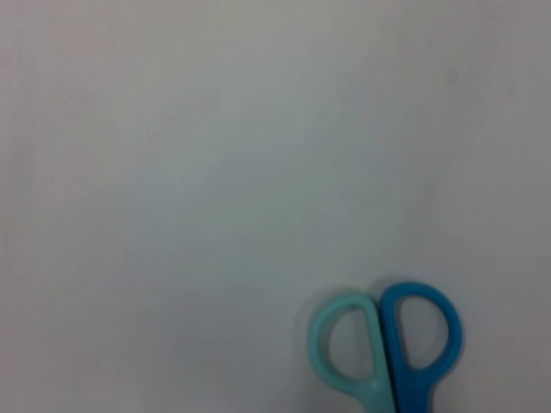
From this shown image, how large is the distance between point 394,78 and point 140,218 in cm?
10.5

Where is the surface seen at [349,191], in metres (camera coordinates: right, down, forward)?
(0.024, -0.006, 0.187)

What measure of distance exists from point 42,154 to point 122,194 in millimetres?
33

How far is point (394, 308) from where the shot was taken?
0.185 m

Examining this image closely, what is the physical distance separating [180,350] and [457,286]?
0.334 feet

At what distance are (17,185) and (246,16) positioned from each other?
10.5 cm

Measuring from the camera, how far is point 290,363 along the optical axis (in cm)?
18.8

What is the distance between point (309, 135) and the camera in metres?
0.188

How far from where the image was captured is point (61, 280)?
0.193 meters

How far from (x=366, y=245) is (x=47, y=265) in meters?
0.117

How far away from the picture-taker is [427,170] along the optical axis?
186 millimetres

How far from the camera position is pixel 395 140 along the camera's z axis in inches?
7.35

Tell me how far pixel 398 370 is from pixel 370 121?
8.7 cm

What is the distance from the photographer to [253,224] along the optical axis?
0.621 ft

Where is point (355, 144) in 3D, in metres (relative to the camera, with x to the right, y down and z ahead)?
(0.027, -0.023, 0.187)

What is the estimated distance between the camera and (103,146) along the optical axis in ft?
0.633

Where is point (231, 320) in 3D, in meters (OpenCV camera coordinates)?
(-0.018, 0.041, 0.189)

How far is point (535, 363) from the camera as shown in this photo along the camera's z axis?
183 mm
